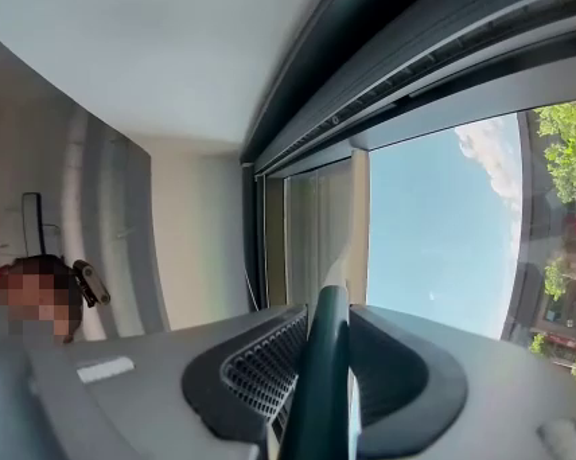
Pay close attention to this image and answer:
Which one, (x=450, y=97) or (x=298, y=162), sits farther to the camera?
(x=298, y=162)

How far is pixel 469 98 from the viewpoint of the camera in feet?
0.204

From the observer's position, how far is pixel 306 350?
0.333 feet

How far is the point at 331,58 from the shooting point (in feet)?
0.349

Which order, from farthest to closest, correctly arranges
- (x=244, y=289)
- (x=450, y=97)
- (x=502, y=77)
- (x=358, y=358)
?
(x=244, y=289) → (x=358, y=358) → (x=450, y=97) → (x=502, y=77)

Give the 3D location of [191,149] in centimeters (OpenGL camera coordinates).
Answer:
(-24.0, 18.7, -46.8)

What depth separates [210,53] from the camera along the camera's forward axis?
0.133 meters

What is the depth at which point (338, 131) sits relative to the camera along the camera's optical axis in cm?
15.1

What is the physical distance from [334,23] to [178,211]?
22.87 inches

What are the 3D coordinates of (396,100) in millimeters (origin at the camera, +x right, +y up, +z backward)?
(57, 72, -89)

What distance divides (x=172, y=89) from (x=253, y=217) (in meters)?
0.348

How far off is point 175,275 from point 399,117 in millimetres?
644

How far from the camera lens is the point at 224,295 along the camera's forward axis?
61.9 cm

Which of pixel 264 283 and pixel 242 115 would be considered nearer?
pixel 242 115

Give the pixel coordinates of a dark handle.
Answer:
(319, 401)

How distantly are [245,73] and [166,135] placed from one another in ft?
0.871

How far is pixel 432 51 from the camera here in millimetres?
46

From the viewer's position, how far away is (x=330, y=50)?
9.9 cm
